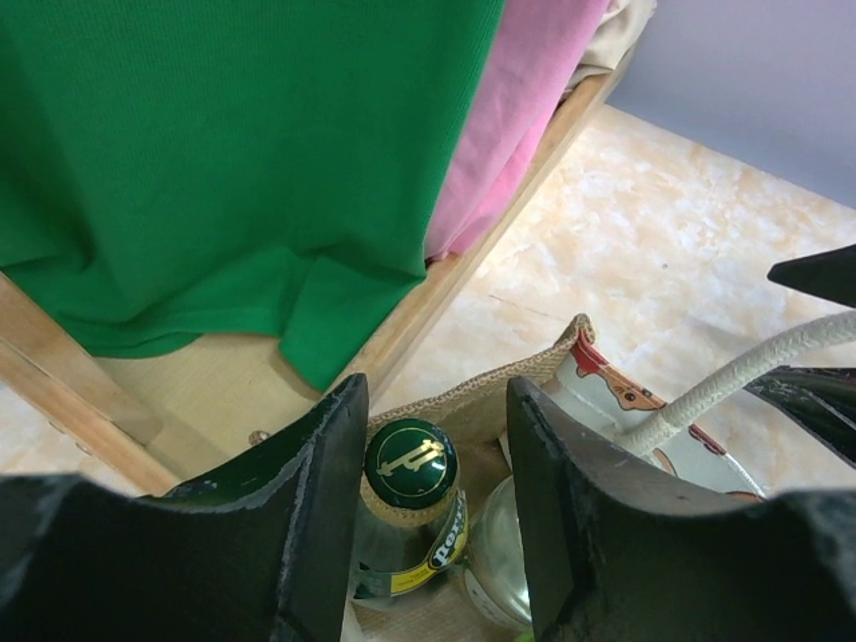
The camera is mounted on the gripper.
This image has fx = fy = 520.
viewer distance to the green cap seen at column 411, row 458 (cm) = 14
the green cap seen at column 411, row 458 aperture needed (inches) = 1
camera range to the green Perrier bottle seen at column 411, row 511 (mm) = 137
